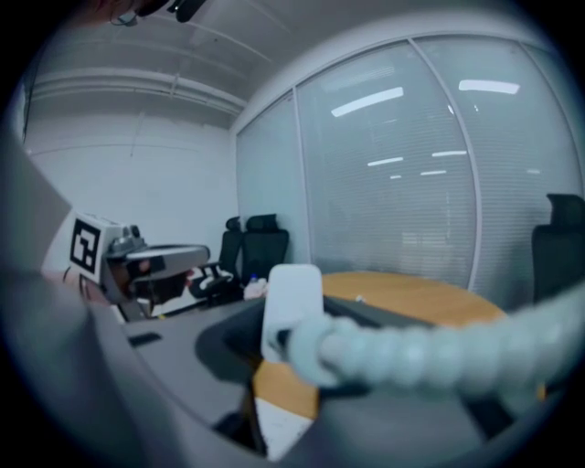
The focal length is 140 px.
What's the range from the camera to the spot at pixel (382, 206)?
The camera is 70.9 cm from the spot at pixel (382, 206).

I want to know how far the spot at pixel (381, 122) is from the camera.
Estimated at 61.6 cm.

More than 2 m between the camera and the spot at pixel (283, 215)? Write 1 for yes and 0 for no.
0

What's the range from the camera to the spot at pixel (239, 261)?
The camera is 144.6 cm from the spot at pixel (239, 261).

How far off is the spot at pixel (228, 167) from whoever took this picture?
Maybe 175.1 cm.

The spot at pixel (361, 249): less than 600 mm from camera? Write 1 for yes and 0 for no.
0

